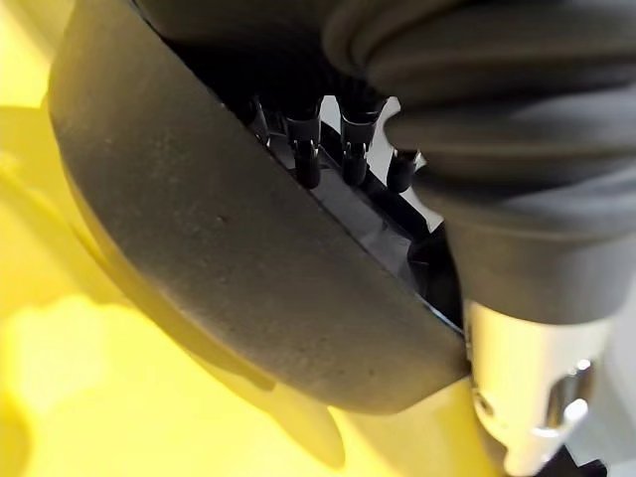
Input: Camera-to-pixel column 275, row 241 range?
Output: Close to 3.3in.
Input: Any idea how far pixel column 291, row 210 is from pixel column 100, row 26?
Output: Best guess: 2.7in.
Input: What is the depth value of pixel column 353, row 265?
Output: The depth is 3.3in.
